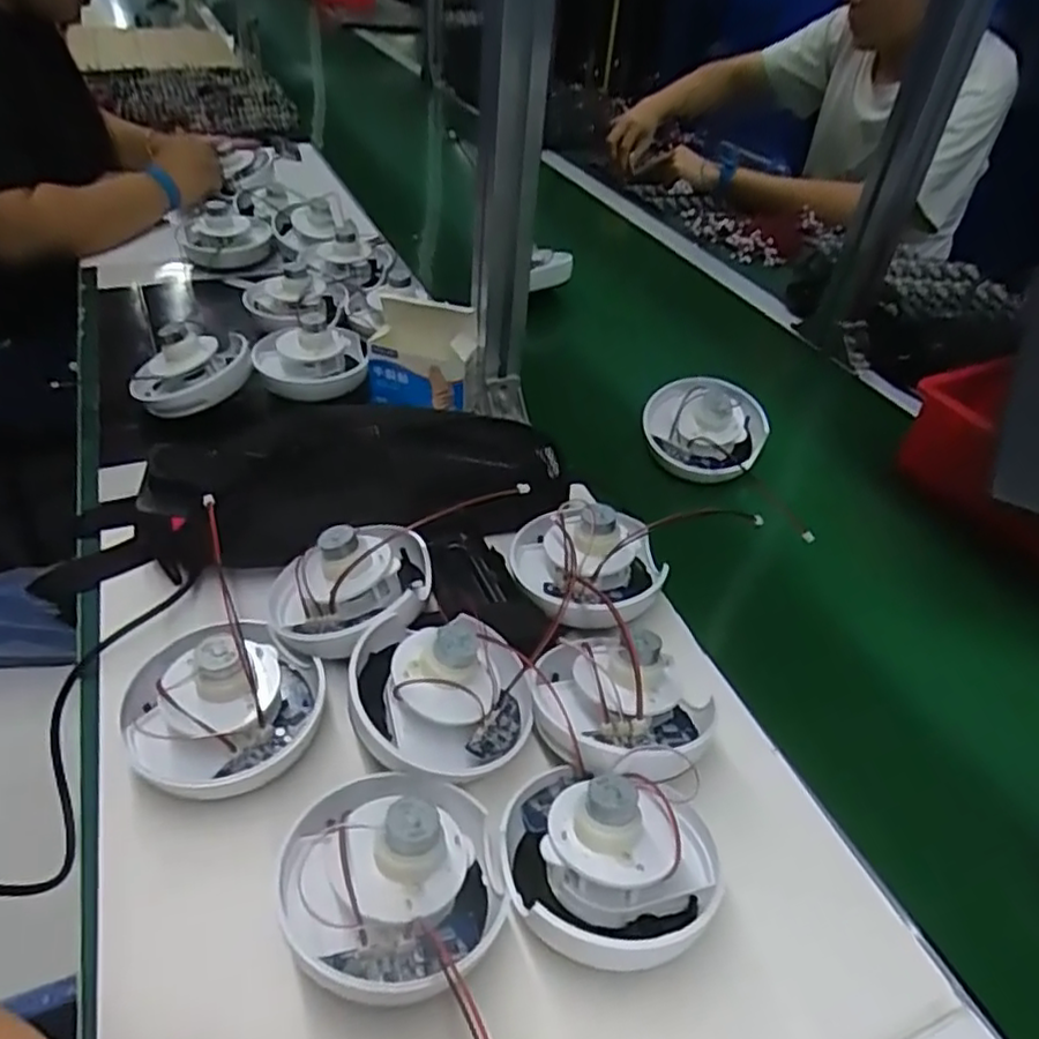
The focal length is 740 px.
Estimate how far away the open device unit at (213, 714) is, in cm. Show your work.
Edge pixels: (121, 709), (324, 709)
True span ~ 11.5 cm
Apparent span = 324 - 121 = 203 px
Depth = focal length * true span / apparent span = 740 * 11.5 / 203 = 41.9 cm
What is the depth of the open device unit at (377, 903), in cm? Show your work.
Edge pixels: (391, 772), (391, 1007)
True span ~ 11.0 cm
Apparent span = 1007 - 772 = 235 px
Depth = focal length * true span / apparent span = 740 * 11.0 / 235 = 34.6 cm
